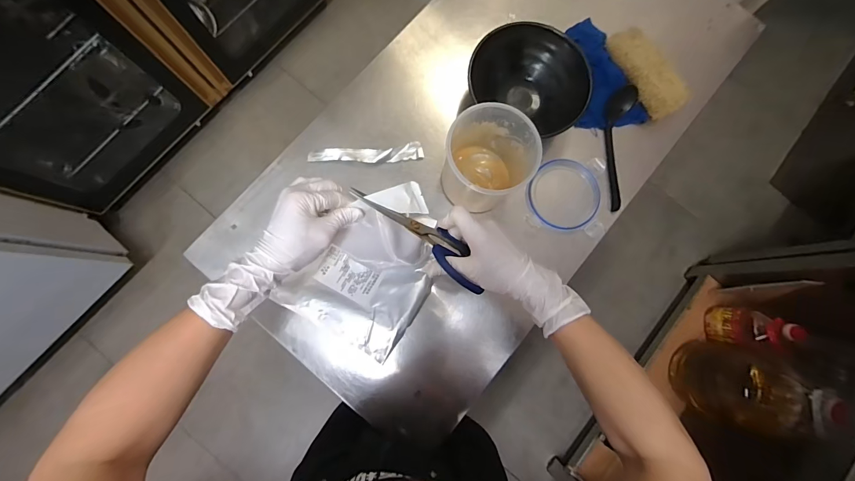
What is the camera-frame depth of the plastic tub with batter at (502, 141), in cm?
55.0
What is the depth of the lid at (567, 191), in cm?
60.8
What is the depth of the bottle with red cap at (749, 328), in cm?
120.6
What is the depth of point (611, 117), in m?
0.605
